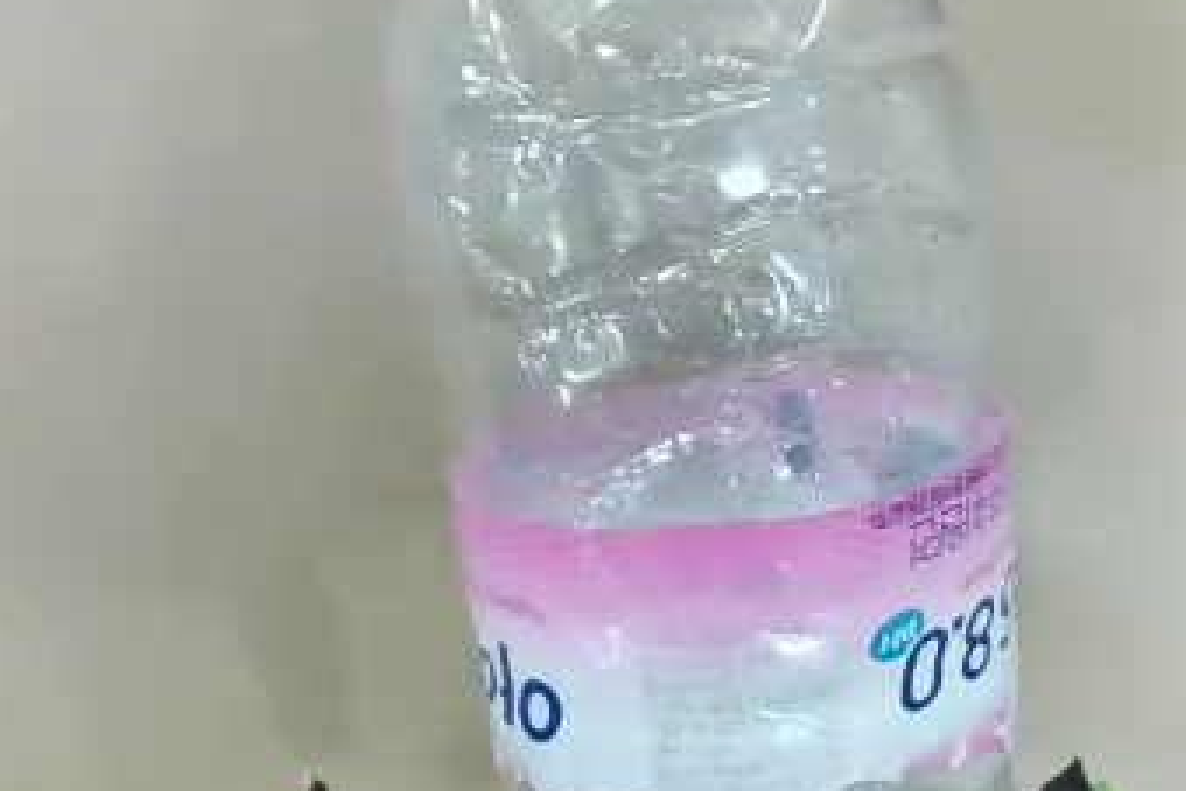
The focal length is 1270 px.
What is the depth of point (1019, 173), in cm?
14.6
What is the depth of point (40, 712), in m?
0.16
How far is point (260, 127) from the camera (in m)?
0.14
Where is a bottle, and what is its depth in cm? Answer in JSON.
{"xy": [704, 512], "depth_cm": 10.3}
